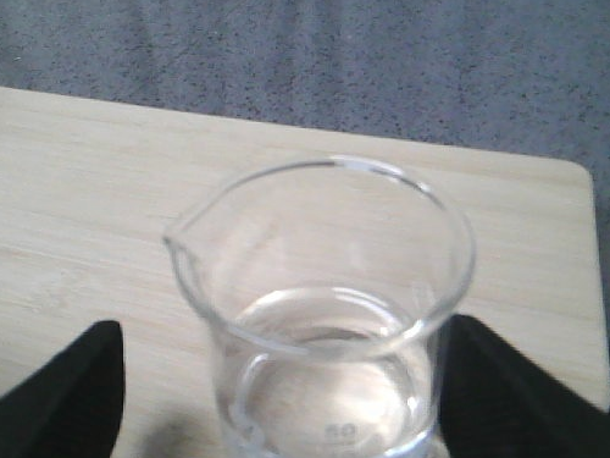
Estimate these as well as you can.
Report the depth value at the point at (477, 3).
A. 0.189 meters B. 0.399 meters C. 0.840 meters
B.
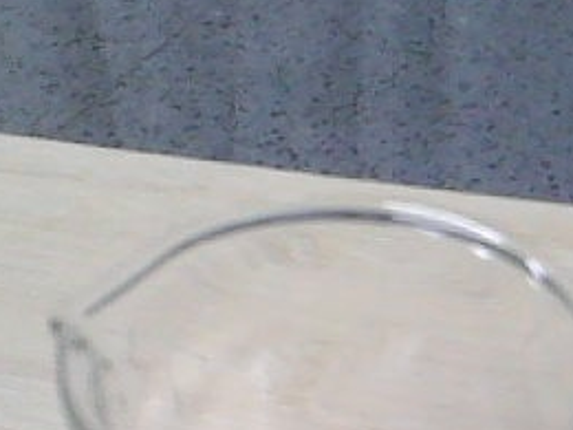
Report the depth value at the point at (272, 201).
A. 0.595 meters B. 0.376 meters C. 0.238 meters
C.
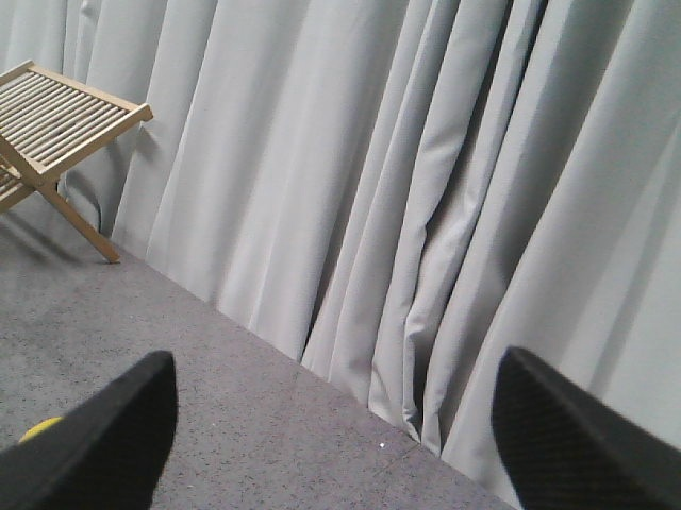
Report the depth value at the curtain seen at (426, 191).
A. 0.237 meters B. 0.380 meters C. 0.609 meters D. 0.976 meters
C.
